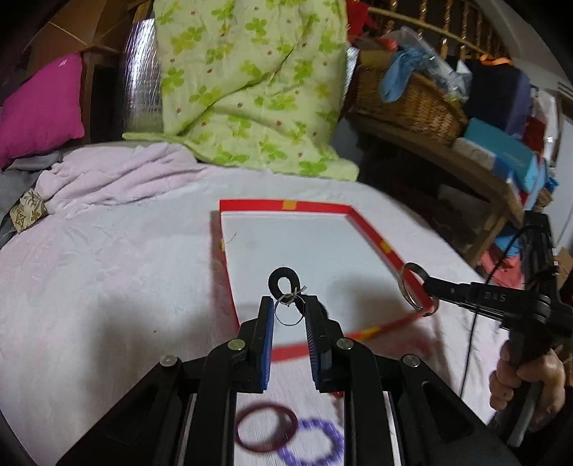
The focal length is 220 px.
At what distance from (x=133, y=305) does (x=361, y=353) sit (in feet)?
0.770

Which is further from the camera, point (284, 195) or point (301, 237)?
point (284, 195)

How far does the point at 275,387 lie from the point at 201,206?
334mm

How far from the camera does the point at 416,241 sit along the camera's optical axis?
1.525 ft

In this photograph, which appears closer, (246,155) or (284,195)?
(284,195)

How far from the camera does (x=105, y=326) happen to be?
161 mm

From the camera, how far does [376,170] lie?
1.097 meters

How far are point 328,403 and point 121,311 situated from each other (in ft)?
0.759

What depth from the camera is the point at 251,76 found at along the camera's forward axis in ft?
2.073

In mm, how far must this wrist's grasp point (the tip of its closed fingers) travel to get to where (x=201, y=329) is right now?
121

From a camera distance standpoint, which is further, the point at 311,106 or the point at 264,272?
the point at 311,106

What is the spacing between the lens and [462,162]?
1.395ft

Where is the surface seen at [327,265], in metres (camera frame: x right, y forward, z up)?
(0.059, 0.310, -0.027)

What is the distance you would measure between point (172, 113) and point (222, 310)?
75.0cm

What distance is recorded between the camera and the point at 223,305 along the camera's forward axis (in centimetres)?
23.1

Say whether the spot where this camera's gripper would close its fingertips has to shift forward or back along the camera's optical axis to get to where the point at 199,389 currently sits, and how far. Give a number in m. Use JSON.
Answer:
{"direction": "back", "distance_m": 0.081}

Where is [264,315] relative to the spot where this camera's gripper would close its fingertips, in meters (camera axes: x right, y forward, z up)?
(-0.010, -0.033, 0.003)

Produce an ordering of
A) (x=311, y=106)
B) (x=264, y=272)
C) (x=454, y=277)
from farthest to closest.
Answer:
(x=311, y=106) > (x=454, y=277) > (x=264, y=272)

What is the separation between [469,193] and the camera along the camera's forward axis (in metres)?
0.627

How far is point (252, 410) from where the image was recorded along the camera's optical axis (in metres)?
0.146

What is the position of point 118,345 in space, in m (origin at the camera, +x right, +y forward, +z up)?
(-0.166, 0.153, -0.098)

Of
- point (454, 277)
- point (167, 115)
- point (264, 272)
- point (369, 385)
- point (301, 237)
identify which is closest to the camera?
point (369, 385)

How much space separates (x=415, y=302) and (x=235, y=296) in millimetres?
258

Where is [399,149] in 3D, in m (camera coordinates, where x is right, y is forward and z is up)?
(0.617, 0.999, 0.525)

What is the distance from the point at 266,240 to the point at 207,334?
0.553 feet

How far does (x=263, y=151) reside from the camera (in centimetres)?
69.1

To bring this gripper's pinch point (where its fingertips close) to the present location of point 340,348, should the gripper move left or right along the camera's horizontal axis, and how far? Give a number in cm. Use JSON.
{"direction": "right", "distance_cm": 2.0}
